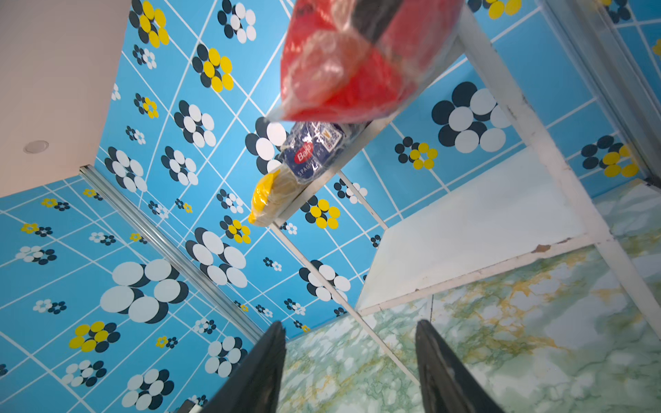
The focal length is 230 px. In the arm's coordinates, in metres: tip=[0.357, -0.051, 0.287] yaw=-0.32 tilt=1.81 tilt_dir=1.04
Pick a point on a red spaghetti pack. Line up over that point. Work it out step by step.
Red spaghetti pack: at (361, 50)
Spot straight below the gripper: below the image
Gap right in the image ~ 0.065 m
Gap up in the image ~ -0.010 m, after correcting for the viewing angle (in raw pixels, the point is above the landing spot)
Image right, in the arm's axes = (cos(yaw), sin(yaw)) = (cos(-0.32), sin(-0.32)) = (0.949, -0.315)
Image up, in the arm's axes = (-sin(yaw), cos(yaw)) = (0.315, 0.949)
Move = gap right * image right + gap up * image up = 0.065 * (0.949, -0.315) + (-0.010) * (0.315, 0.949) = (0.059, -0.030) m
Goal = tip + move = (0.357, -0.051) + (0.059, -0.030) = (0.416, -0.081) m
Distance to move = sqrt(0.059**2 + (-0.030)**2) = 0.066 m
Lined up to begin with (within 0.02 m)? 0.066 >= 0.02, so no
